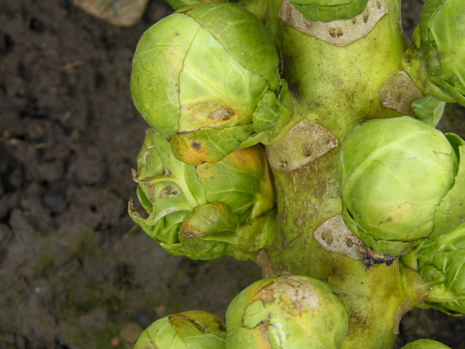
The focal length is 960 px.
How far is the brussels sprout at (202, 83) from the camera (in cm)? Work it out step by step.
Opposite edges: (176, 11), (227, 154)
Actual size ~ 4.3 cm
Size in pixels = sqrt((227 - 176)**2 + (154 - 11)**2) = 152 px
Distance = focal length * actual size / size in pixels = 960 * 4.3 / 152 = 27.2 cm
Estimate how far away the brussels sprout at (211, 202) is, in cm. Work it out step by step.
Opposite edges: (129, 202), (274, 201)
Actual size ~ 4.5 cm
Size in pixels = sqrt((274 - 129)**2 + (202 - 201)**2) = 145 px
Distance = focal length * actual size / size in pixels = 960 * 4.5 / 145 = 29.8 cm
